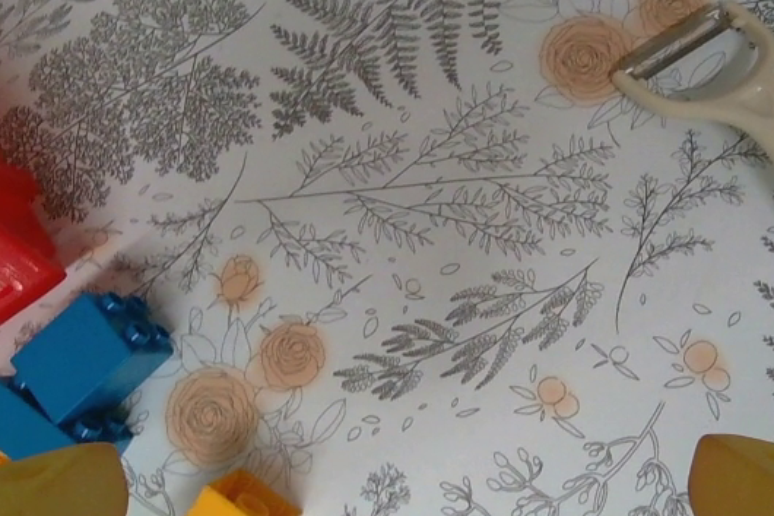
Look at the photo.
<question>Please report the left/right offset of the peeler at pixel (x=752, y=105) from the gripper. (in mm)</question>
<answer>131 millimetres right</answer>
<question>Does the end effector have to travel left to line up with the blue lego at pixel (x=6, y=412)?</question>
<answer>yes</answer>
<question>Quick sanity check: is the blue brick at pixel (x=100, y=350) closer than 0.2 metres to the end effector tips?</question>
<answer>yes</answer>
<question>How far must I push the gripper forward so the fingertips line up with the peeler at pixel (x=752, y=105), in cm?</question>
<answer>14.3 centimetres</answer>
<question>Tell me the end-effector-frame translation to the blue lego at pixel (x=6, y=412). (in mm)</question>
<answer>146 millimetres left, 70 millimetres down, 95 millimetres forward</answer>
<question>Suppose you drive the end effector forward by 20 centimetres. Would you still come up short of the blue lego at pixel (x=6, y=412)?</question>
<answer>no</answer>
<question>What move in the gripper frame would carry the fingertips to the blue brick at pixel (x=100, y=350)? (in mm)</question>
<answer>111 millimetres left, 49 millimetres down, 105 millimetres forward</answer>
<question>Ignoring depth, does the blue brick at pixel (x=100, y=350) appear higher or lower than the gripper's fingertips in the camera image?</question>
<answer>higher</answer>
